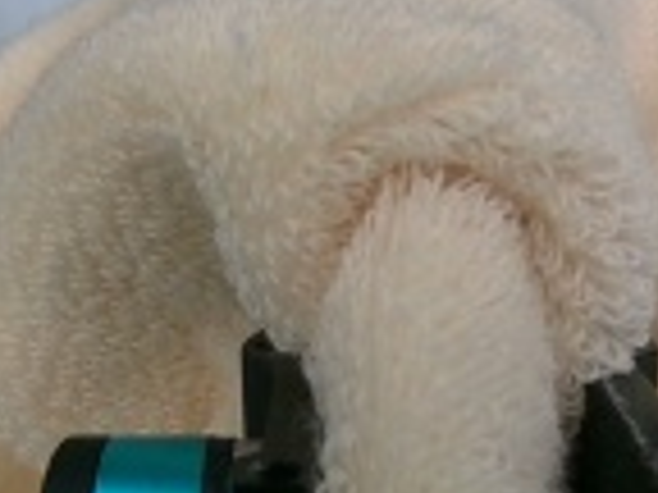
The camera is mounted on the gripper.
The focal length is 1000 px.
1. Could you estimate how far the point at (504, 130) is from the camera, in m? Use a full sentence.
The camera is separated from the point at (504, 130) by 0.099 metres.
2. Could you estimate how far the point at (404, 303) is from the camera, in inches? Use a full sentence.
The range from the camera to the point at (404, 303) is 3.6 inches.
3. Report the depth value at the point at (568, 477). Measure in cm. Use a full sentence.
Seen from the camera, the point at (568, 477) lies at a depth of 9.1 centimetres.
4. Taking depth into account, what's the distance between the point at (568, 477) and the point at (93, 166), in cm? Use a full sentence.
The estimated distance from the point at (93, 166) to the point at (568, 477) is 6.1 centimetres.
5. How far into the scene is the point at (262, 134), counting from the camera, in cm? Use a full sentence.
Seen from the camera, the point at (262, 134) lies at a depth of 10.2 centimetres.
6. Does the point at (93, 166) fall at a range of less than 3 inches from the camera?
No.
